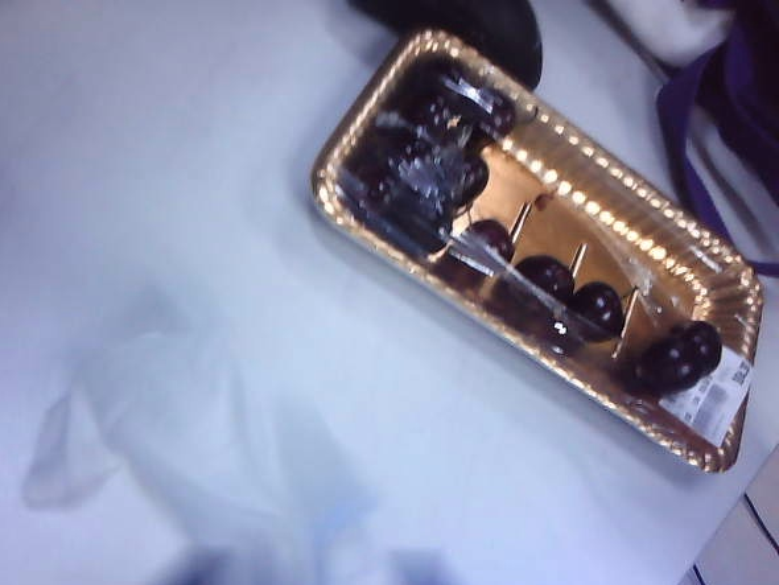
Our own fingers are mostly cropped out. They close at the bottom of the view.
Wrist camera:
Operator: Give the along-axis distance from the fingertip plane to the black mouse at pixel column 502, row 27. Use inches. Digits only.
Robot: 10.8
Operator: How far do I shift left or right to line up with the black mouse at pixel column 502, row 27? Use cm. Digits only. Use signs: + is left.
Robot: -7.5
